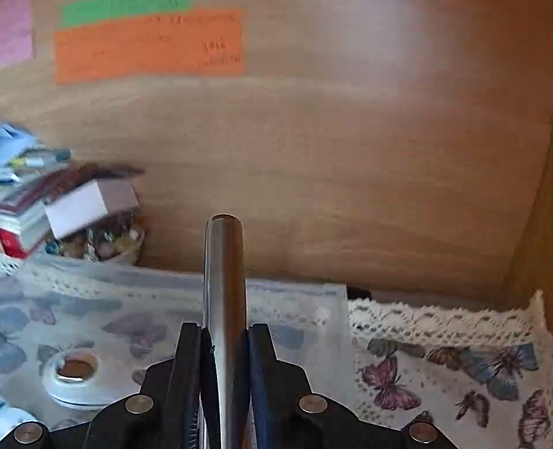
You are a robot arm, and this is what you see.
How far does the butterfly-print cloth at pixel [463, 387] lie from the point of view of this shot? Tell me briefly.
Somewhere near 24.8cm.
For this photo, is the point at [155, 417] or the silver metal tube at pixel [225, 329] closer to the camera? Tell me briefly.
The nearer one is the point at [155, 417].
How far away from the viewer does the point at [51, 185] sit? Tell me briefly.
About 30.1cm.
